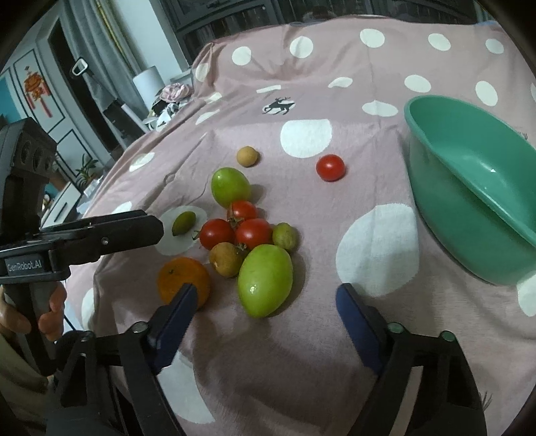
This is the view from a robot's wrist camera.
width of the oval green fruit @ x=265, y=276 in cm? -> 3.5 cm or so.
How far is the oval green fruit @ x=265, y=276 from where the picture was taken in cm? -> Looks like 12.3 cm.
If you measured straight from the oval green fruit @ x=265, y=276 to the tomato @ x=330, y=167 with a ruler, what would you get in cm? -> roughly 12.8 cm
